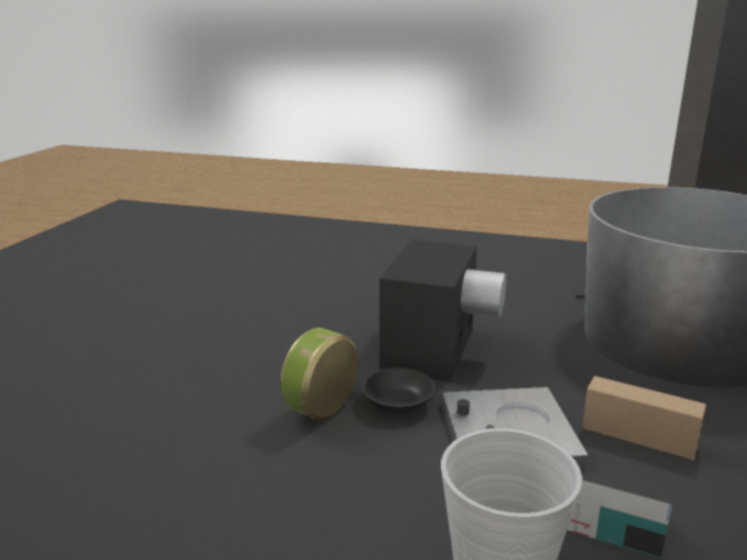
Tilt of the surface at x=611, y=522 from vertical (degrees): 0
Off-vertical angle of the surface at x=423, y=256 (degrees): 90
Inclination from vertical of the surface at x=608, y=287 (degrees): 4
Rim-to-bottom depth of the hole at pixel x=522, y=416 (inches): 0.2
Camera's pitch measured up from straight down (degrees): 67
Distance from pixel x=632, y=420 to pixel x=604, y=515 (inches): 5.5
